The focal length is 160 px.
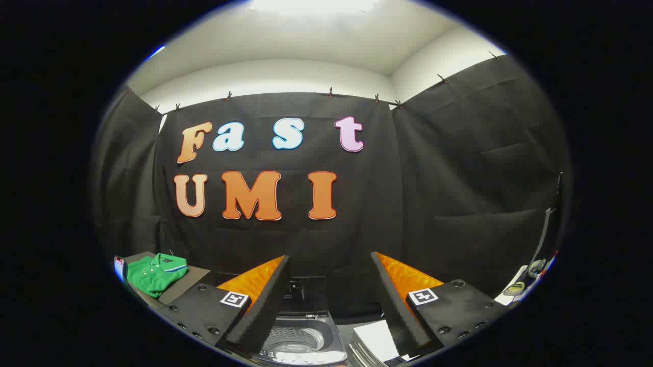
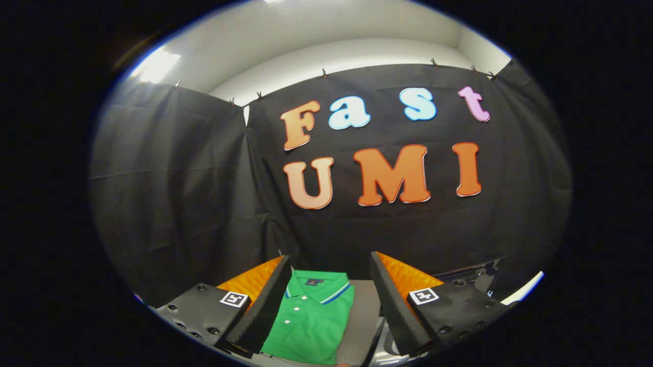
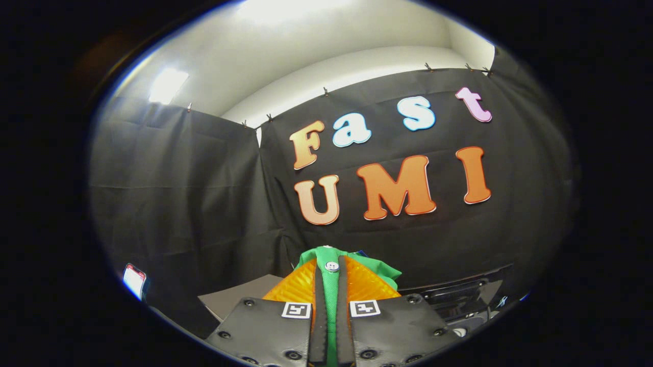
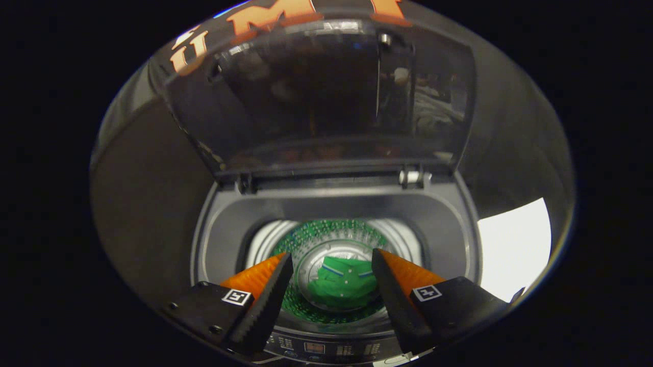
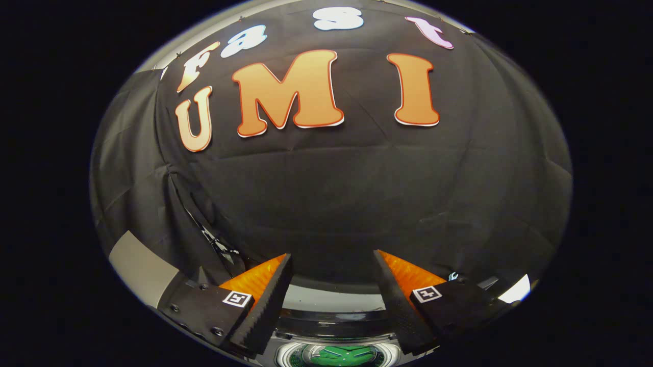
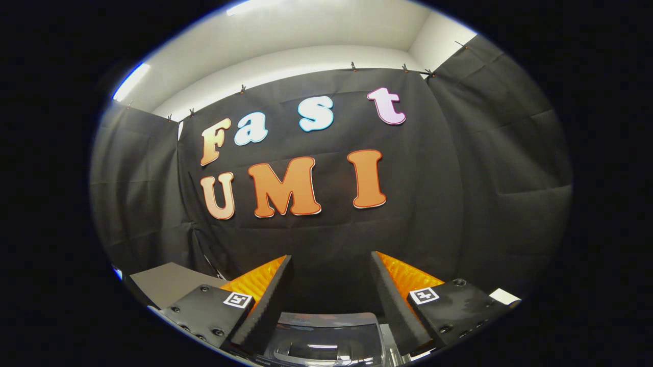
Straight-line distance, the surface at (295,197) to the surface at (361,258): 50.1 cm.
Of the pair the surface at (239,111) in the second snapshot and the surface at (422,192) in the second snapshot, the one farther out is the surface at (239,111) in the second snapshot.
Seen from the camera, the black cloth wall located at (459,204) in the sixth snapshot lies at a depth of 74.7 cm.
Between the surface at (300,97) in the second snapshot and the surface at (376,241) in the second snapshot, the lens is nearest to the surface at (376,241) in the second snapshot.
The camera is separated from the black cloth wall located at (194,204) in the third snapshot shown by 68.9 cm.
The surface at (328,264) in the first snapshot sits 96.5 cm from the camera.
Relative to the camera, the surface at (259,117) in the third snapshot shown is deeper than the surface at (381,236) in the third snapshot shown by 59.0 cm.
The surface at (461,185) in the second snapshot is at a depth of 67.8 cm.
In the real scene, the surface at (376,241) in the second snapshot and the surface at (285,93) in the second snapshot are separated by 133.8 cm, point to point.
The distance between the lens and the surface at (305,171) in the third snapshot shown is 109.3 cm.
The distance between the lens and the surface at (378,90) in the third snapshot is 88.3 cm.
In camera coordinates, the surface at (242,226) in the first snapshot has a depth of 87.6 cm.
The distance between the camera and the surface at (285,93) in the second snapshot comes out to 103.6 cm.
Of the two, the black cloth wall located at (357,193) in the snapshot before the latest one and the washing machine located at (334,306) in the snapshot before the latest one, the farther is the washing machine.
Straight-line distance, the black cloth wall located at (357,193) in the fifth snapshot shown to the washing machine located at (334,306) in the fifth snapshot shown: 112.8 cm.
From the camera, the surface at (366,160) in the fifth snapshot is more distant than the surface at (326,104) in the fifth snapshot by 6.6 cm.
